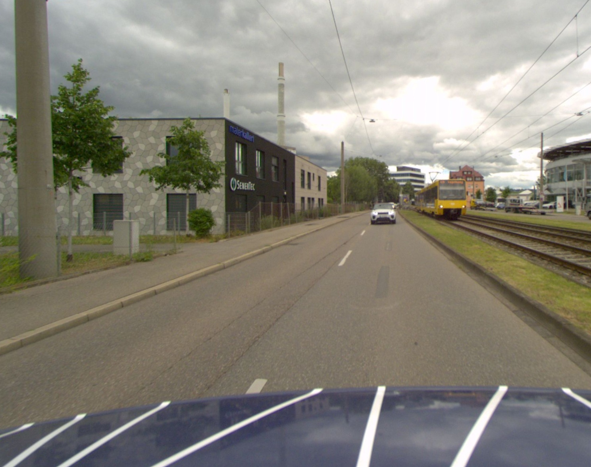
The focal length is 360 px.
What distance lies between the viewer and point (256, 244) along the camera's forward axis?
15260 mm

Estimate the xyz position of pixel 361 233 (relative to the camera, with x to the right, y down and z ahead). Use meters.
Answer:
(3.73, 0.03, 19.41)

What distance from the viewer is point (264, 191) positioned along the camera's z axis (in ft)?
106

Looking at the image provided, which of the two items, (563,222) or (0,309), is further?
(563,222)

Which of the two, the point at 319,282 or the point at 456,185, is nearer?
the point at 319,282

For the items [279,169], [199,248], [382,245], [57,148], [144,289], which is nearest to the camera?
[144,289]

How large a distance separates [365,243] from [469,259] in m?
7.22

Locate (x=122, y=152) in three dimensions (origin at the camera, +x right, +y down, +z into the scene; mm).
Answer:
(-4740, -2388, 11747)

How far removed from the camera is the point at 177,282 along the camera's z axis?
8.53 m

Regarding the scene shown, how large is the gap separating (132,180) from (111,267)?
17369mm

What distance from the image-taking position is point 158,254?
13.4 m

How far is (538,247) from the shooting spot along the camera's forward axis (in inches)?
417

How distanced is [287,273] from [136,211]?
67.8ft

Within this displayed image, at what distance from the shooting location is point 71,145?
11248mm

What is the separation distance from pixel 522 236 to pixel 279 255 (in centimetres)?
1004

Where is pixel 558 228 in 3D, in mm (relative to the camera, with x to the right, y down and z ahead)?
(13634, -156, 16137)

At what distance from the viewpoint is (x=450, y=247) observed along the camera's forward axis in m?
10.2

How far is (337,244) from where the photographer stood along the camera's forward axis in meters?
15.4

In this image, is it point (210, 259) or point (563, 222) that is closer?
point (210, 259)

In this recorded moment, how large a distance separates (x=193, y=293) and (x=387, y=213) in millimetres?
19899

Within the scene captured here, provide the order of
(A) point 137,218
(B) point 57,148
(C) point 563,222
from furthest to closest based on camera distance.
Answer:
(A) point 137,218 → (C) point 563,222 → (B) point 57,148

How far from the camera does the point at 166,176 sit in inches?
691

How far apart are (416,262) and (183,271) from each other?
5.85m
